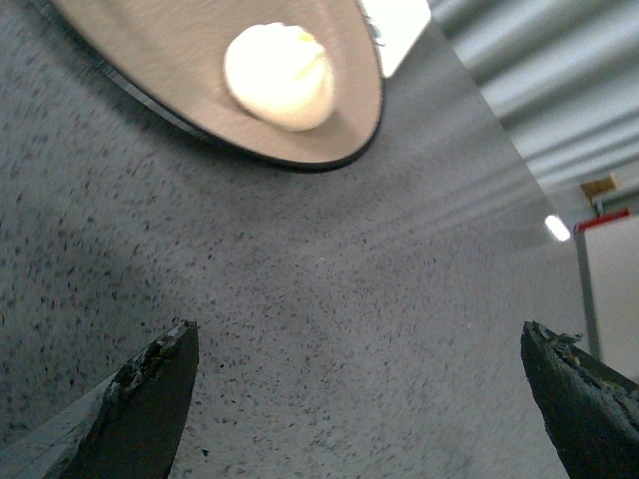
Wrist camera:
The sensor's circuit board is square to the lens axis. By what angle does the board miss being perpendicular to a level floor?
~41°

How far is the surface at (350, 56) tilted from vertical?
~58°

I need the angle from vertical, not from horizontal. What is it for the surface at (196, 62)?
~81°

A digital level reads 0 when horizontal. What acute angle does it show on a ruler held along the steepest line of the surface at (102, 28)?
~21°

